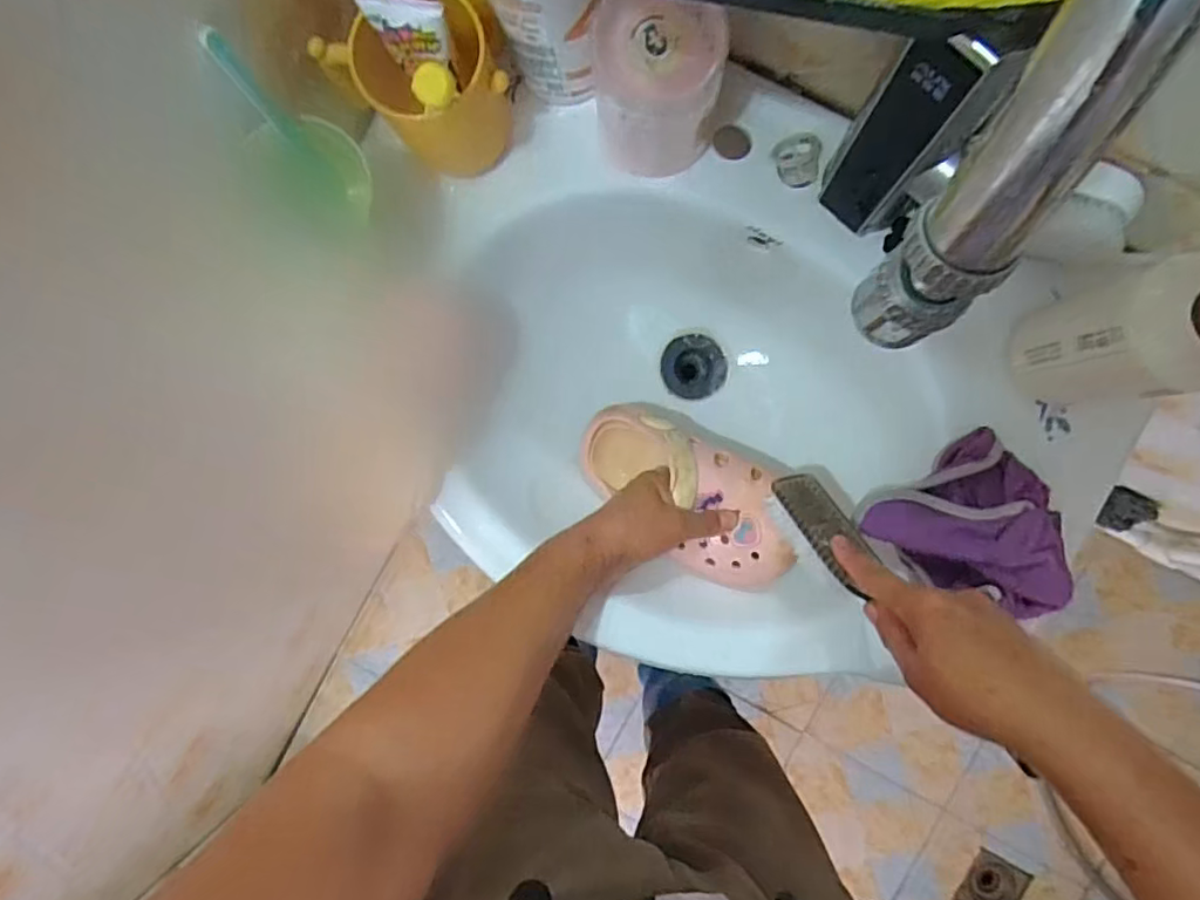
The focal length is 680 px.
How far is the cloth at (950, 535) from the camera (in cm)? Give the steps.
Edges: (925, 476), (1060, 610)
True span: about 13.2 cm
Span in pixels = sqrt((1060 - 925)^2 + (610 - 476)^2) = 190 px
Distance = focal length * true span / span in pixels = 680 * 13.2 / 190 = 47.2 cm
